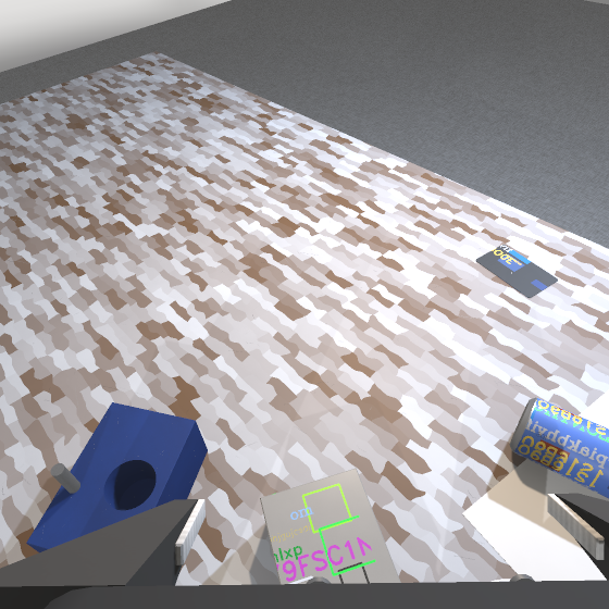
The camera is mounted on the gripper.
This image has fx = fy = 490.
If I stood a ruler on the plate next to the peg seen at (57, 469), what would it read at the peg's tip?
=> About 0.032 m
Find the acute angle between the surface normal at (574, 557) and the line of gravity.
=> About 0°
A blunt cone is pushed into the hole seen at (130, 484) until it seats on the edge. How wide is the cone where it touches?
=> About 0.041 m
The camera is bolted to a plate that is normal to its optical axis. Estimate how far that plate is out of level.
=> About 44°
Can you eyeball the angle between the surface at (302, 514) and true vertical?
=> About 90°
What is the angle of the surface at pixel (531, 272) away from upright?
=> About 90°
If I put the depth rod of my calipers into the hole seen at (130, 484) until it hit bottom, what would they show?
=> About 0.036 m
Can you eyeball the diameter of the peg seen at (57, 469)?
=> About 0.010 m
